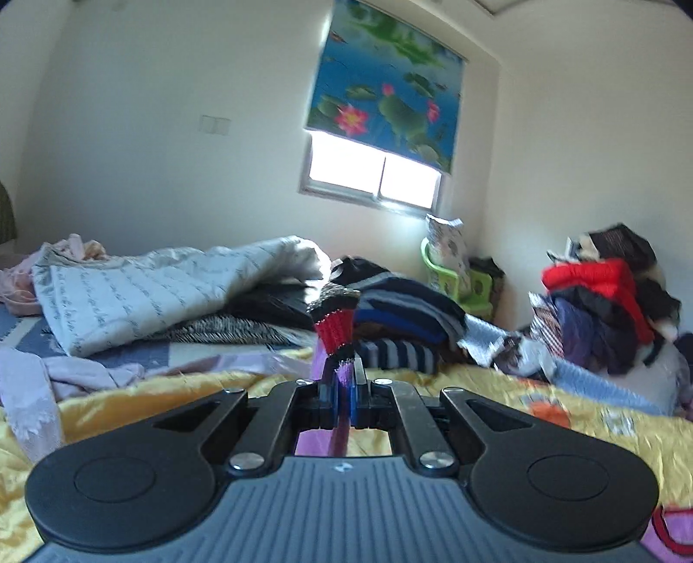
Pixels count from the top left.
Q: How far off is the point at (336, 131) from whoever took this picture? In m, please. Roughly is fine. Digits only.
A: 1.8
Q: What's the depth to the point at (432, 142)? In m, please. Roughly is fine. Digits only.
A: 2.2
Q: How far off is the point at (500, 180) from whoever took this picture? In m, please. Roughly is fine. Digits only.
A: 2.4
